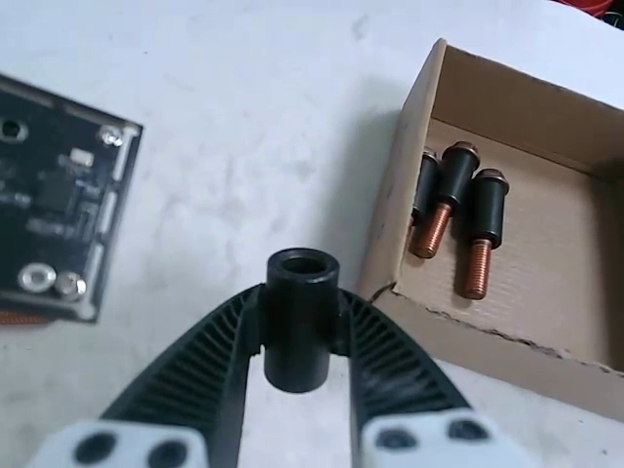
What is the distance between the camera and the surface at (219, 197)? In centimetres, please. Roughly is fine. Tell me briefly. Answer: From where the picture was taken, the surface at (219, 197) is about 22 centimetres away.
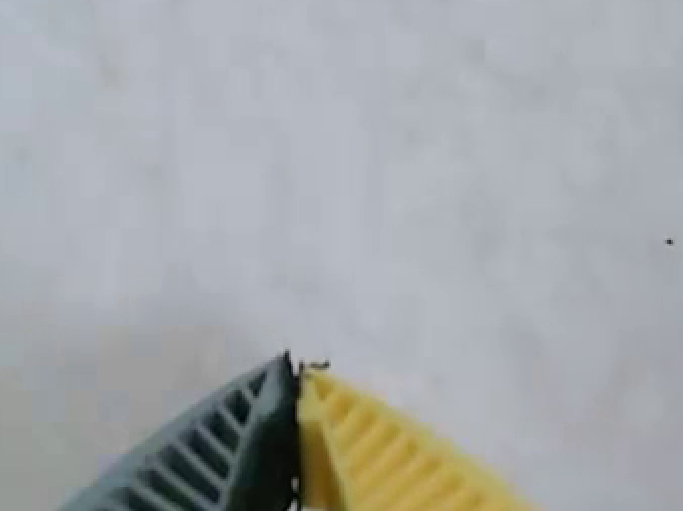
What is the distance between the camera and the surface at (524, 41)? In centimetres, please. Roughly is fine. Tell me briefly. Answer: From where the picture was taken, the surface at (524, 41) is about 15 centimetres away.
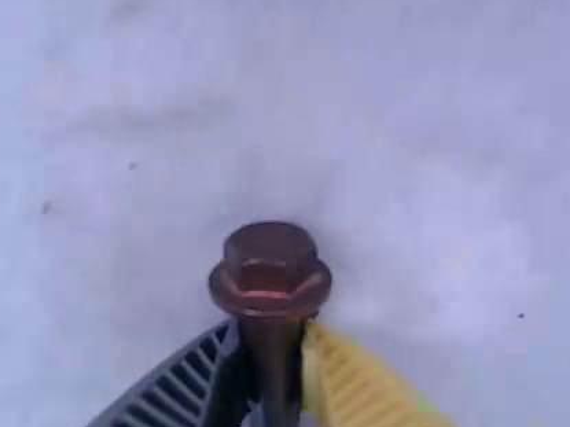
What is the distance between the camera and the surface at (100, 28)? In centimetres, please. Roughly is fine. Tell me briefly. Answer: From where the picture was taken, the surface at (100, 28) is about 10 centimetres away.
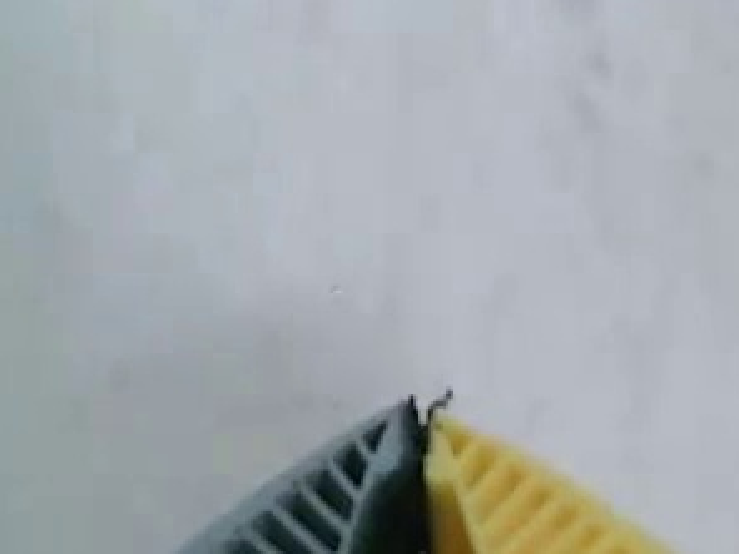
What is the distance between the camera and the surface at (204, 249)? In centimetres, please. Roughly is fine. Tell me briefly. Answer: From where the picture was taken, the surface at (204, 249) is about 18 centimetres away.
